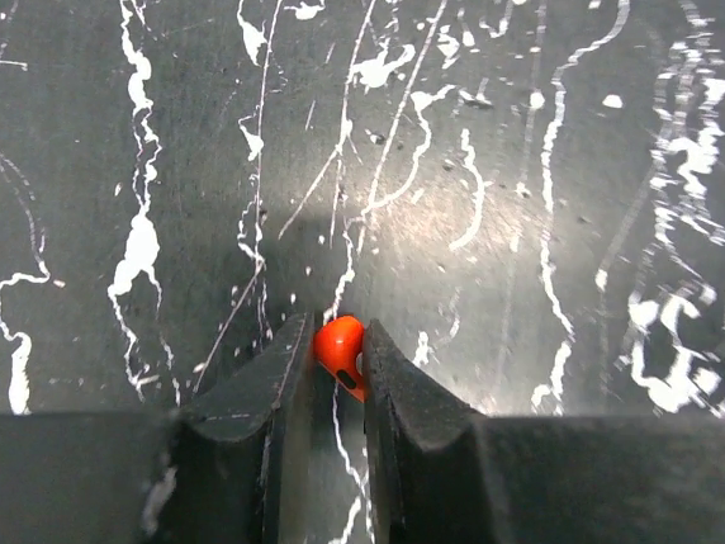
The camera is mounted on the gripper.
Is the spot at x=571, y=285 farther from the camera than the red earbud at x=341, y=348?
Yes
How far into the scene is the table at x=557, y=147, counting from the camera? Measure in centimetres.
About 17.0 cm from the camera.
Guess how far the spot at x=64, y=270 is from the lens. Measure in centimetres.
That's 16.0 cm.
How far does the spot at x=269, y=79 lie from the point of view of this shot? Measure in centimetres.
Around 16.1 cm.
